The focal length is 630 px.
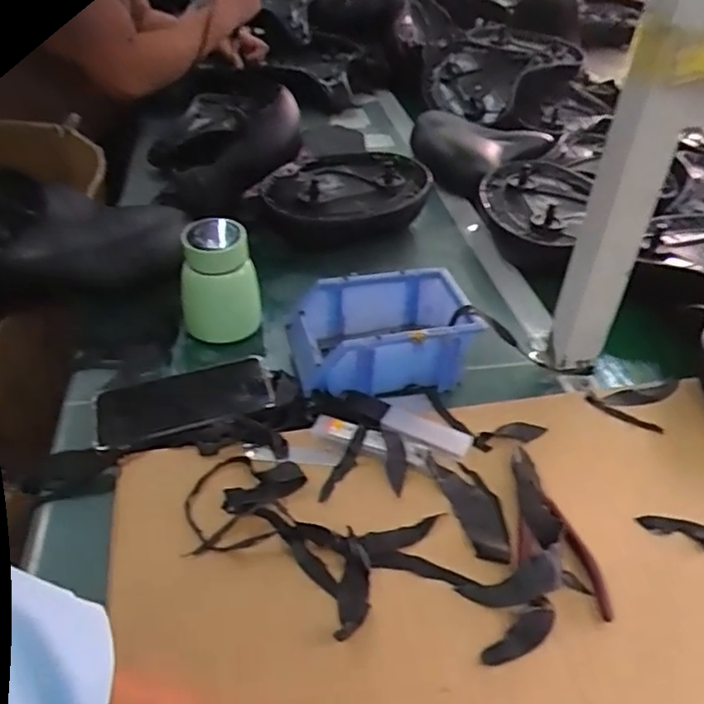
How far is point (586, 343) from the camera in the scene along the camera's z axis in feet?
2.109

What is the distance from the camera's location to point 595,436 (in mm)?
587

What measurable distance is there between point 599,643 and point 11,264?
71.0 centimetres

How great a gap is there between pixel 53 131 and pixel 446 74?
0.811 m

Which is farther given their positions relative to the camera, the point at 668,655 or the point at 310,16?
the point at 310,16

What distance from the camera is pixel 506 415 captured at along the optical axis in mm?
604

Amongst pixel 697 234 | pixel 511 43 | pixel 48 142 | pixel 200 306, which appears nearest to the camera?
pixel 200 306

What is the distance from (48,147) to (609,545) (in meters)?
1.046

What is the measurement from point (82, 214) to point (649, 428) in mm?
692

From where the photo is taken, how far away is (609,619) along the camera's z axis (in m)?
0.441

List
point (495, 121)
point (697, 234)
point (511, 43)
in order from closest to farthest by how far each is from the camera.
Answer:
1. point (697, 234)
2. point (495, 121)
3. point (511, 43)

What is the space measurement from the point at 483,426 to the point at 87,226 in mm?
524

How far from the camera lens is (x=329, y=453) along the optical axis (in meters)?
0.556

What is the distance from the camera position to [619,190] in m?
0.551

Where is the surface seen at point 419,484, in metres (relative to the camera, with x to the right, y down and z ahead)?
(0.057, 0.112, 0.534)

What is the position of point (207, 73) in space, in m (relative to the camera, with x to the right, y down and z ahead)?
(-0.305, -0.588, 1.326)

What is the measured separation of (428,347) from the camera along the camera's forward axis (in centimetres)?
60.7

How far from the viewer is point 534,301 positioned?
83.6 cm

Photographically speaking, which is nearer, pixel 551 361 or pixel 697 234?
pixel 551 361

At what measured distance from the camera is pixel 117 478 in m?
0.544

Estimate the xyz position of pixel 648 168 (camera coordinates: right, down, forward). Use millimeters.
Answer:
(255, -157, 539)

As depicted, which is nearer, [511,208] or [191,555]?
[191,555]

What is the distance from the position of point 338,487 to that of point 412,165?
61.5 centimetres
